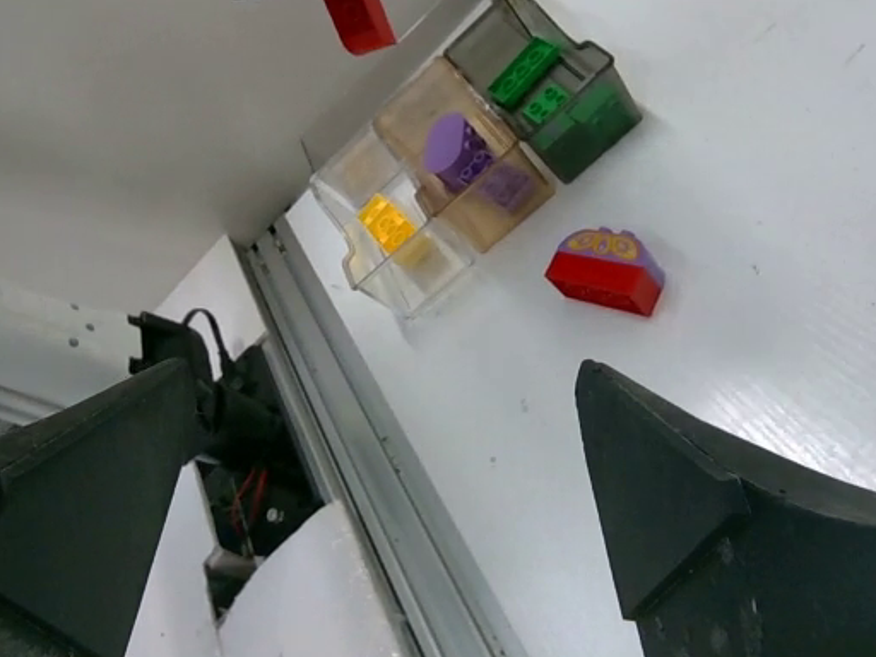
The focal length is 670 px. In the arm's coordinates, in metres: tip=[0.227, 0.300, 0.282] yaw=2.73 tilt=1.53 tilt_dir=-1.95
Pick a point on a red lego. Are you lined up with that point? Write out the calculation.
Red lego: at (601, 266)
Where the gripper would land if lowered straight down: (732, 597)
Offset right in the picture ≈ -0.016 m
Offset up in the picture ≈ 0.184 m
Picture right, in the arm's axes = (cos(yaw), sin(yaw)) = (cos(2.73), sin(2.73)) = (-0.916, 0.400)
Picture up, in the arm's axes = (-sin(yaw), cos(yaw)) = (-0.400, -0.916)
Move = offset right × picture right + offset up × picture up = -0.016 × (-0.916, 0.400) + 0.184 × (-0.400, -0.916) = (-0.059, -0.175) m
Goal = tip + move = (0.227, 0.300) + (-0.059, -0.175) = (0.168, 0.125) m
Distance to move = √((-0.059)² + (-0.175)²) = 0.185 m
Lined up (within 0.02 m)? 0.185 ≥ 0.02, so no
